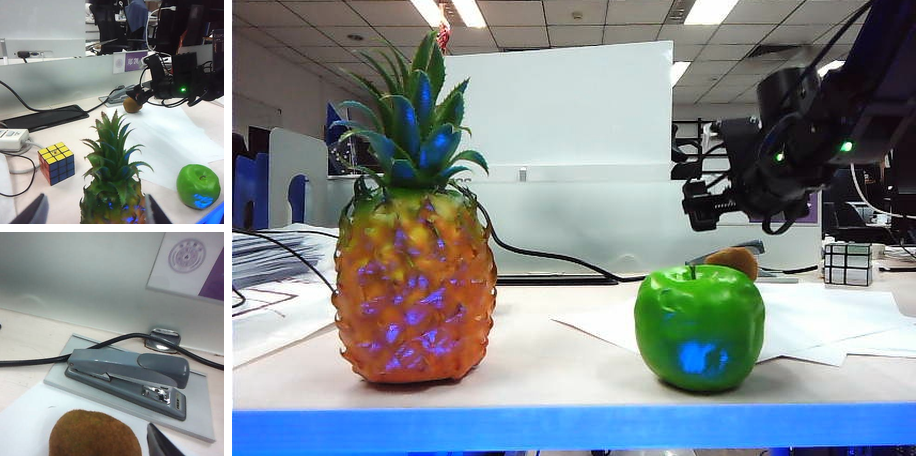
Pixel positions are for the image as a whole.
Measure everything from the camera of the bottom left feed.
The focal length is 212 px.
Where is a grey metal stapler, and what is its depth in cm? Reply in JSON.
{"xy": [128, 375], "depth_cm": 21.3}
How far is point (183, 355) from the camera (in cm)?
29.7
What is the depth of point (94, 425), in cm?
15.0
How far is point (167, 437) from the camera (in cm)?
20.7
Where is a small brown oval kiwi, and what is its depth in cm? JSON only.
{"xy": [93, 435], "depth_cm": 14.5}
